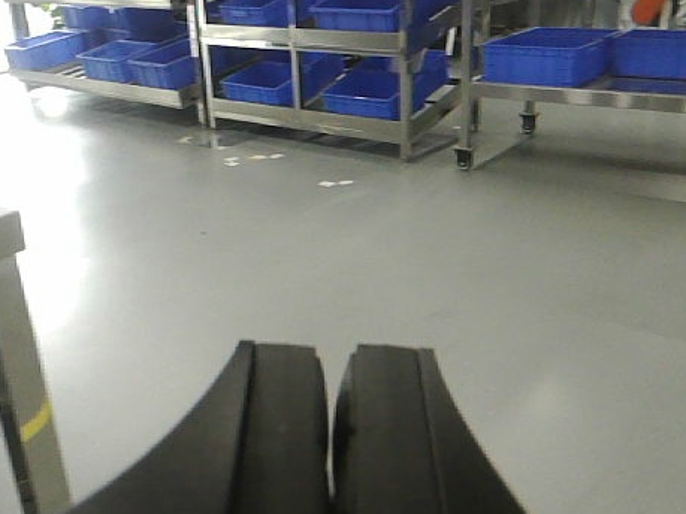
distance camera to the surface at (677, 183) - 2.83 metres.
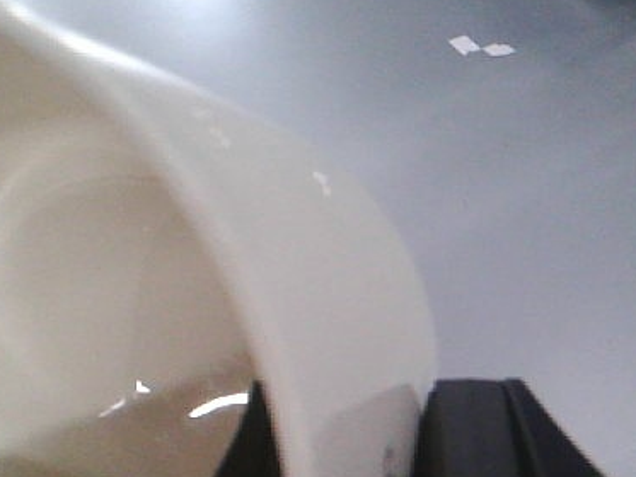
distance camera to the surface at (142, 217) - 0.18 metres.
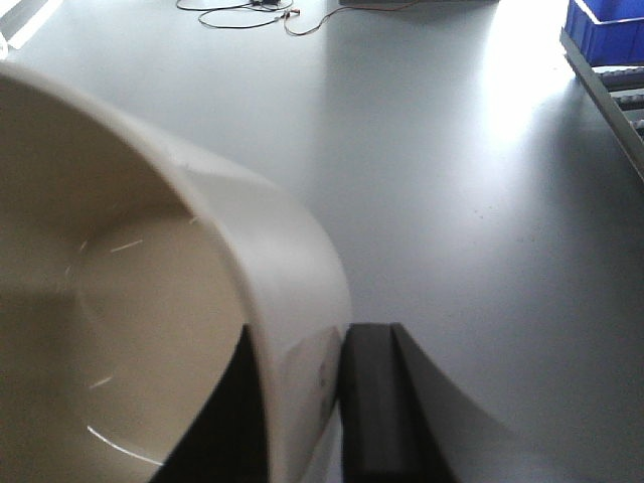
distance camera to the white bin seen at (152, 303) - 0.16 metres.
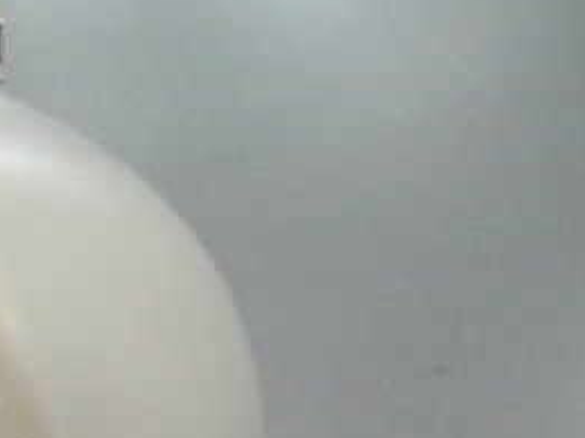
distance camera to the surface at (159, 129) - 1.74 metres.
